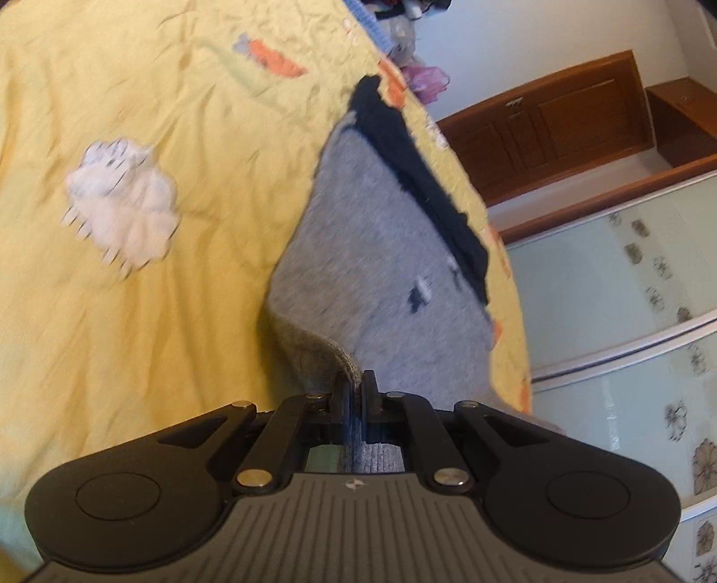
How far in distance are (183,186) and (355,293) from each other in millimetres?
153

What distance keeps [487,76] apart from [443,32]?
457mm

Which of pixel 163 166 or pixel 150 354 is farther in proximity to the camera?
pixel 163 166

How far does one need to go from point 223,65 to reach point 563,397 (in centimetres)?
136.3

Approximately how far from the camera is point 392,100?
53.3 cm

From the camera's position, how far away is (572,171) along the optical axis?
7.370ft

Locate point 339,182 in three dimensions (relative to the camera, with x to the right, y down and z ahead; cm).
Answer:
(-1.2, -10.6, 29.3)

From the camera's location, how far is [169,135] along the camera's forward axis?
0.155m

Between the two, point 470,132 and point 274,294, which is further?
point 470,132

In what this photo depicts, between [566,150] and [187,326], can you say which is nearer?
[187,326]

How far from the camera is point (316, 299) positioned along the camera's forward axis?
0.225 m

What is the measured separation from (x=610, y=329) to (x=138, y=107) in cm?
148.1

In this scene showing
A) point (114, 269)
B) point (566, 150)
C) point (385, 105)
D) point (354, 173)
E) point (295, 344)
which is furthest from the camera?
point (566, 150)

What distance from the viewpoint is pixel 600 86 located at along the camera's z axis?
1607 mm

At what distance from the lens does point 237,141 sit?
20.1 cm

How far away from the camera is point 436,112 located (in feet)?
7.231

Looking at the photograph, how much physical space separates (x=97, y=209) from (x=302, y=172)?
0.557ft

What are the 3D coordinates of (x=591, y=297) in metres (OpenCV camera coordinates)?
(1.024, -0.008, 1.172)

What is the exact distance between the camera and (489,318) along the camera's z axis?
1.921 feet

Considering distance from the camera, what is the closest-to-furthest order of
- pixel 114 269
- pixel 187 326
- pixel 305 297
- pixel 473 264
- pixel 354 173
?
pixel 114 269 → pixel 187 326 → pixel 305 297 → pixel 354 173 → pixel 473 264

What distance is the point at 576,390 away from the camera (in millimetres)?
1036

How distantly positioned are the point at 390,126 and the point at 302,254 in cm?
29.7

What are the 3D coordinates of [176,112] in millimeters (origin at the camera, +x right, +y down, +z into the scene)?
(-108, -114, 161)
